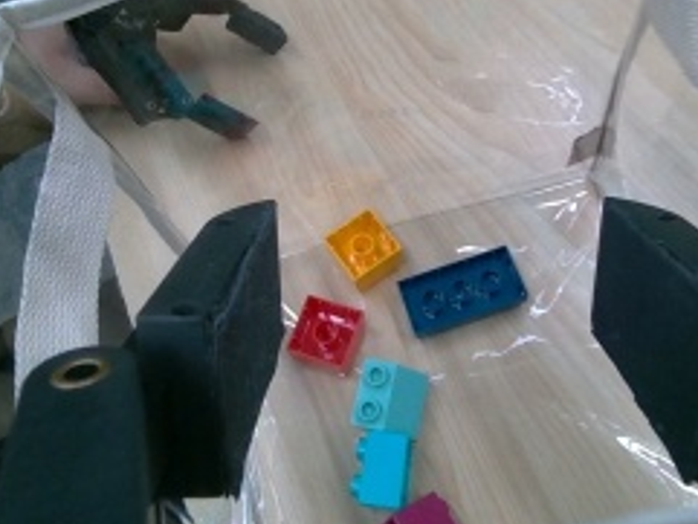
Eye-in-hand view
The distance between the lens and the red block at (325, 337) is 33cm.
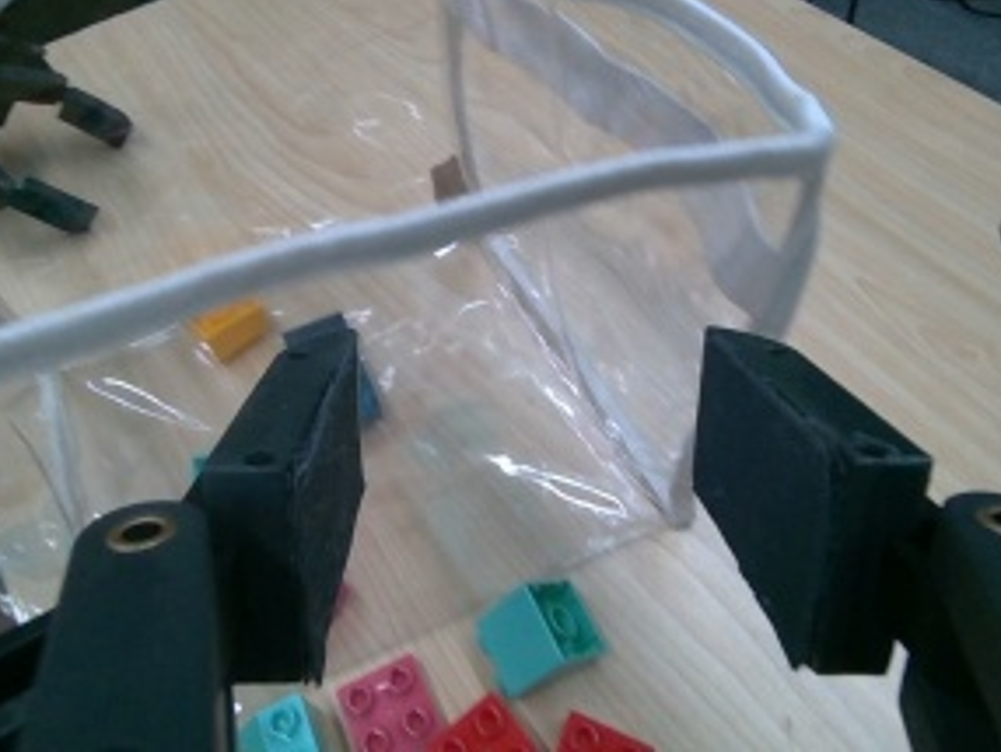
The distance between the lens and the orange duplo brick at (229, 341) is 37cm.
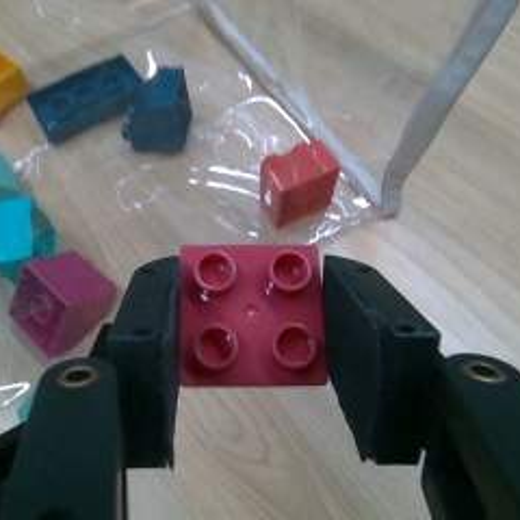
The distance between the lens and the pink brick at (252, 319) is 10cm.
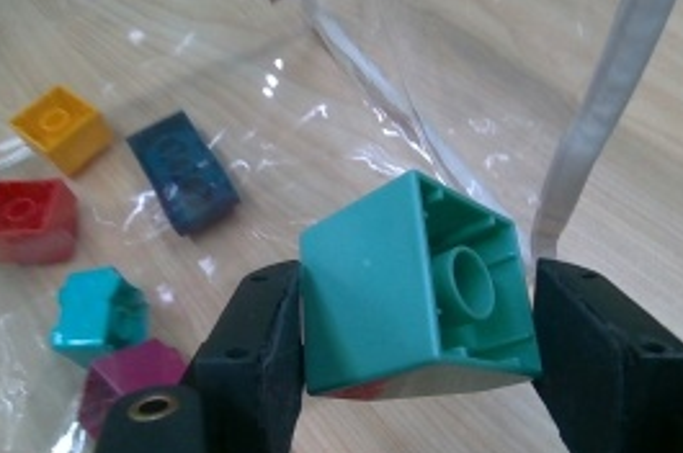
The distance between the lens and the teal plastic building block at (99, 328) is 20cm.
